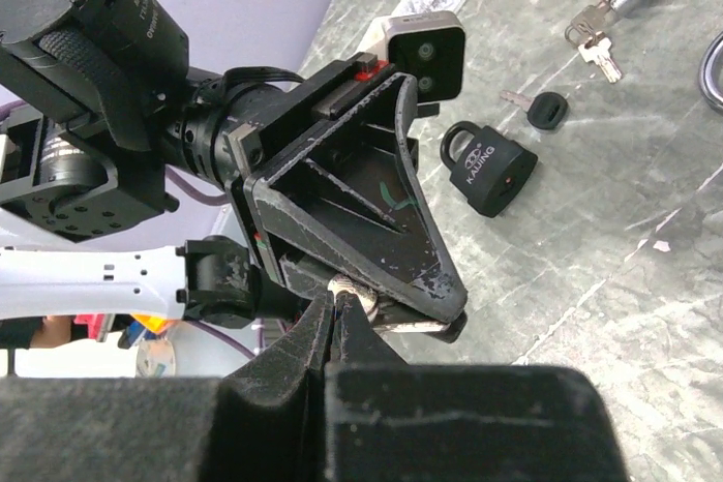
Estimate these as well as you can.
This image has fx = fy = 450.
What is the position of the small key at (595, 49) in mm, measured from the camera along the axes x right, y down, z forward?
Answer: [164, -136, 307]
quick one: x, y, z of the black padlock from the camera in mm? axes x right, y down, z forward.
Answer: [98, -56, 329]
